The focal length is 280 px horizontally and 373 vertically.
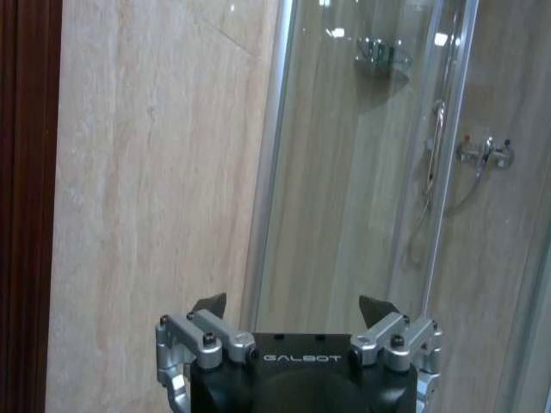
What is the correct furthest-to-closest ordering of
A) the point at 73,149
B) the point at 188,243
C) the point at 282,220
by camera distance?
1. the point at 282,220
2. the point at 188,243
3. the point at 73,149

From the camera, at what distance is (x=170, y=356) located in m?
0.16

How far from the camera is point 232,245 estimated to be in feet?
2.50

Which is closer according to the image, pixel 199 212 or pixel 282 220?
pixel 199 212

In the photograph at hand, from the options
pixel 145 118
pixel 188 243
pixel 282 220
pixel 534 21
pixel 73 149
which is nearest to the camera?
pixel 73 149

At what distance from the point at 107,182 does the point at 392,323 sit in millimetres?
472

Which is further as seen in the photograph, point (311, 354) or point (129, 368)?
point (129, 368)

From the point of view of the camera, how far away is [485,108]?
1218mm

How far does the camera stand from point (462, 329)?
1274mm

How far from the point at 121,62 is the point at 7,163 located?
190 mm

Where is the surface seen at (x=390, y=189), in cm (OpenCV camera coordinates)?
(25.9, -3.7, 64.9)

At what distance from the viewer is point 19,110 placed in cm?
34.3

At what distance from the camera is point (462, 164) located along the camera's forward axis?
1261mm

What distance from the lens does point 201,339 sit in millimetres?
135

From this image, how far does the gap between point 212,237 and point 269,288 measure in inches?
8.81

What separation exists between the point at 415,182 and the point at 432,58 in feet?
0.67

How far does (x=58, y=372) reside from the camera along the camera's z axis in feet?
1.45

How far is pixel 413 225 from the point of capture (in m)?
0.64

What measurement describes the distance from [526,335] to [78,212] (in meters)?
1.57

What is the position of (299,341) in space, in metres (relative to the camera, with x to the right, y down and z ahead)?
(0.010, 0.048, 0.138)

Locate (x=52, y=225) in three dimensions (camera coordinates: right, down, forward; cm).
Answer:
(-31.7, 1.6, 38.7)

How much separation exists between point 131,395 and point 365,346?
600 mm

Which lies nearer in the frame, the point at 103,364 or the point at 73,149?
the point at 73,149
